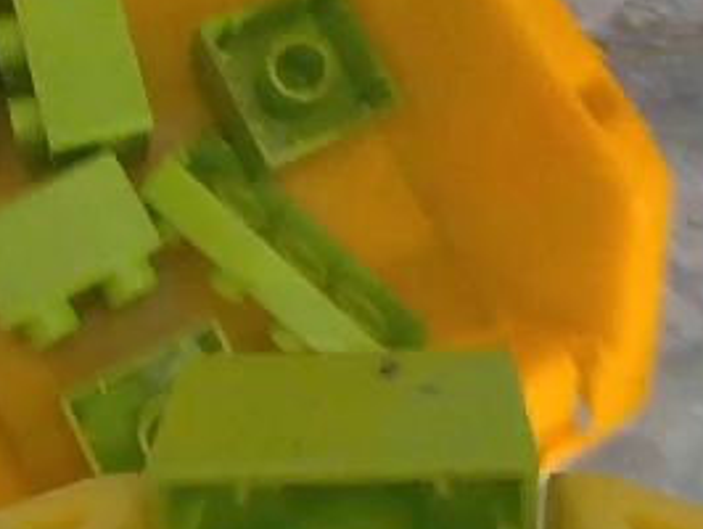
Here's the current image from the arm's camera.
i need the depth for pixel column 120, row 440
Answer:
0.193 meters
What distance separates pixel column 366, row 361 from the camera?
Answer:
0.104 meters
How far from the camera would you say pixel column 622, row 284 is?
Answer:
0.176 meters
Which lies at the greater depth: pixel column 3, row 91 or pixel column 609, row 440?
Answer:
pixel column 609, row 440
